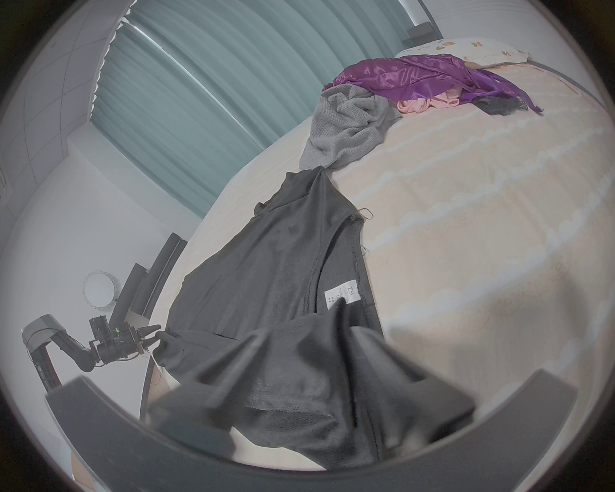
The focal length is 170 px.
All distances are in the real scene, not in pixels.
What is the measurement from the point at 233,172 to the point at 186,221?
1.321 meters

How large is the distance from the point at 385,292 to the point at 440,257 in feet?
0.174

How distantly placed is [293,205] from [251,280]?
139 mm

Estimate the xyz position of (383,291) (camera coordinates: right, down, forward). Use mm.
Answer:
(63, 38, 127)

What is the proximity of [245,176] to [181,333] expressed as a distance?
85.9 cm

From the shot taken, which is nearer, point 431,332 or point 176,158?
point 431,332

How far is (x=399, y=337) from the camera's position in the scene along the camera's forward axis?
0.330ft

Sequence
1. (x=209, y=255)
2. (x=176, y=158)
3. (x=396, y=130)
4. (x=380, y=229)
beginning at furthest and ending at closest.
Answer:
(x=176, y=158) > (x=209, y=255) > (x=396, y=130) > (x=380, y=229)

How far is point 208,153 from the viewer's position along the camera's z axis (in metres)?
1.595

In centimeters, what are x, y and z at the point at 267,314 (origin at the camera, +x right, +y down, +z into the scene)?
(-4.6, 8.0, 18.3)

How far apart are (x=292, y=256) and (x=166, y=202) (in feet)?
9.727

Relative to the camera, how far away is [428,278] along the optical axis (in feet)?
0.357

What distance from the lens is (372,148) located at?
0.819 feet

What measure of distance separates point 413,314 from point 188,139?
7.674 ft

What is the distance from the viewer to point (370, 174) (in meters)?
0.218

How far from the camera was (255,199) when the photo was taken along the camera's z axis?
1.596 ft

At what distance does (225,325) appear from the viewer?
21.9cm

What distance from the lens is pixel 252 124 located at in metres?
1.302

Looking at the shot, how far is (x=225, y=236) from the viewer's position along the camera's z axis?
459mm

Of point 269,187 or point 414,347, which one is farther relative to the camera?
point 269,187

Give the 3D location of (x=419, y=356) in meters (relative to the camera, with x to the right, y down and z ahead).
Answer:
(0.075, 0.074, 0.085)

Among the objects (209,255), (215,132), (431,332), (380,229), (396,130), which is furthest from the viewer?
(215,132)

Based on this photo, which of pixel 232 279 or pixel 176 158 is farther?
pixel 176 158
